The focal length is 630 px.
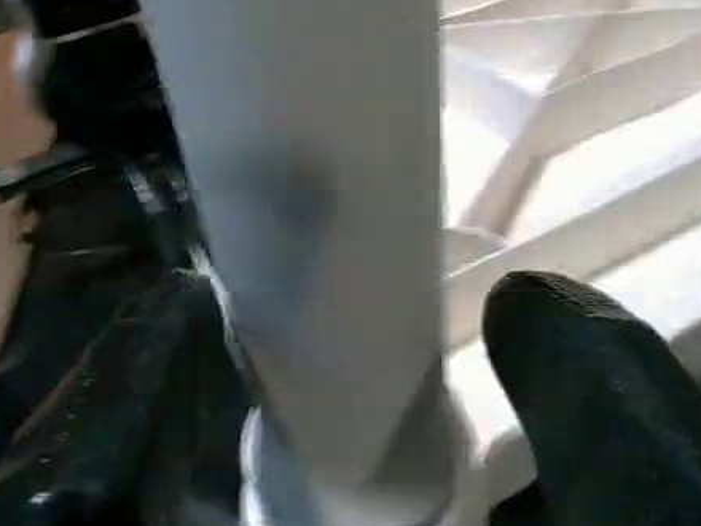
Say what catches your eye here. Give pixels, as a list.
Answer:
- leg (298, 177)

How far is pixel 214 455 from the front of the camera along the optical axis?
0.198 m

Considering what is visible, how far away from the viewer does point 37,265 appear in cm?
27.6

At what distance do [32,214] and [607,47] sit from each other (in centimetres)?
33.1

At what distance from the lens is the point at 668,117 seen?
300 mm

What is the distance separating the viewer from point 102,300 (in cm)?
25.4

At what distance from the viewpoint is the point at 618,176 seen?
0.871 ft

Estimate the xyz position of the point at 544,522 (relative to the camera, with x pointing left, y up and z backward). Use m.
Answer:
(-0.053, -0.072, -0.179)

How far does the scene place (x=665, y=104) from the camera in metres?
0.310

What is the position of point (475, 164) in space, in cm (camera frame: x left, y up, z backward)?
(-5.3, 4.2, -27.4)

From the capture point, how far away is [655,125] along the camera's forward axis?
11.62 inches

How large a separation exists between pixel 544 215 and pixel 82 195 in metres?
0.219

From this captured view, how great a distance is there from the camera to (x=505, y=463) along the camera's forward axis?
0.587ft
